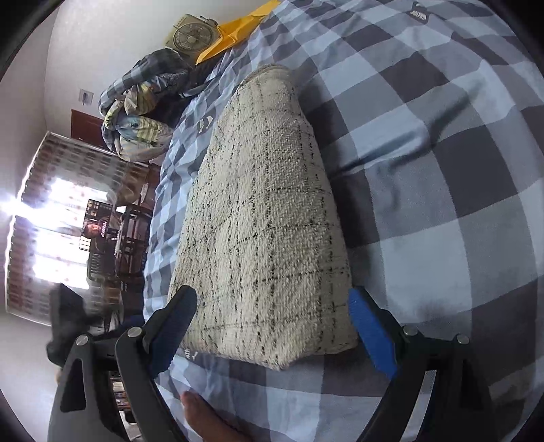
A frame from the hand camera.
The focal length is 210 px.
the point at x=160, y=243 camera range ... 51.7 centimeters
farther one between the point at x=188, y=127 and the point at x=278, y=57 ... the point at x=188, y=127
the point at x=429, y=238 depth value ... 12.2 centimeters
camera range to the point at x=433, y=161 ... 12.6 centimeters
farther from viewpoint the point at x=178, y=78 vs the point at x=313, y=96 ... the point at x=178, y=78
spatial distance the point at x=278, y=57 to the point at x=429, y=238 ... 46.3 centimeters
true distance the point at x=188, y=127 to the point at x=433, y=161 ... 73.3 centimeters
